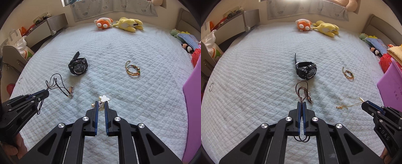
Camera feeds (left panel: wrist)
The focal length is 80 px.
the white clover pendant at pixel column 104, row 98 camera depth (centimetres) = 13.7
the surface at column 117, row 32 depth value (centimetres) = 43.3
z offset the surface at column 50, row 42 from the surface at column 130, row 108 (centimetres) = 37.9
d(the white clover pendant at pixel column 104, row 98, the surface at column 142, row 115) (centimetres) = 10.6
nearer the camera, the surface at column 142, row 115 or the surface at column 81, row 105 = surface at column 142, row 115
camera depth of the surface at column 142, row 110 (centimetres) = 16.4
